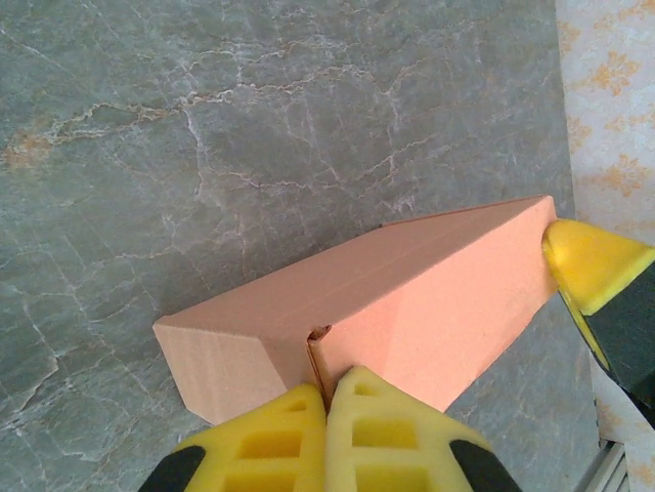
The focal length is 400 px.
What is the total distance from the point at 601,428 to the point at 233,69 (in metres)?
0.723

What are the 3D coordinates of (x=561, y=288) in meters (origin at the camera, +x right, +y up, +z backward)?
(0.101, -0.018, -0.170)

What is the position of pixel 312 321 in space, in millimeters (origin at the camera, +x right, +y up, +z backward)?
(-2, -18, -100)

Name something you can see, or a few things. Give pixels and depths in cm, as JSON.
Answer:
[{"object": "box", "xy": [409, 297], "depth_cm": 11.2}]

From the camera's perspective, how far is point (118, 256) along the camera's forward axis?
0.155m

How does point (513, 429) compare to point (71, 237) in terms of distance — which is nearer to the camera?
point (71, 237)

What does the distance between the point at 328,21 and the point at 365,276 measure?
0.177 metres

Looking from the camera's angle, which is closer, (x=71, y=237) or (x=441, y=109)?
(x=71, y=237)

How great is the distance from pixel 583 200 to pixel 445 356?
58.7cm

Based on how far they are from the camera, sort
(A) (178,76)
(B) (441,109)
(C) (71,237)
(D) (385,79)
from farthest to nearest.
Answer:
(B) (441,109), (D) (385,79), (A) (178,76), (C) (71,237)

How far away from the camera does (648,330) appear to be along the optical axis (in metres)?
0.153

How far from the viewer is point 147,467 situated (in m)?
0.157

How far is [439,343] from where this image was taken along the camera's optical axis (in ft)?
0.404

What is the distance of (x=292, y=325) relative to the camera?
0.101 m

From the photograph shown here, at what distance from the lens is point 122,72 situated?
0.159 metres

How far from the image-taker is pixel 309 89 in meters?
0.224

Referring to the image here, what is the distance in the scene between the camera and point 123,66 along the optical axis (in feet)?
0.523

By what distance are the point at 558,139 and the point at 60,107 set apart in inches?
20.18
